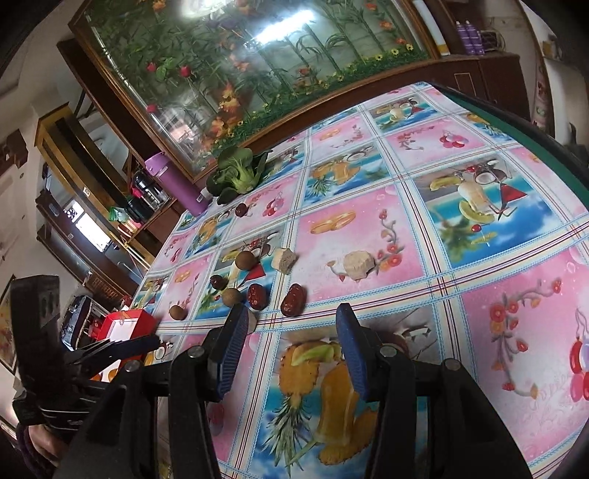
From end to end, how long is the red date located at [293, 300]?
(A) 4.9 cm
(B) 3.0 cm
B

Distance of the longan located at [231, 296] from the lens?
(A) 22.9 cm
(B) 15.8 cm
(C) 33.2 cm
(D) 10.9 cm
A

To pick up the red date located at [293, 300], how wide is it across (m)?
0.019 m

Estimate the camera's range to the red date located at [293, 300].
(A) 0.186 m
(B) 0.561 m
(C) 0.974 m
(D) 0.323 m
A

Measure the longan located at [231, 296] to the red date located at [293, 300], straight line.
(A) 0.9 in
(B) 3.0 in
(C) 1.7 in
B

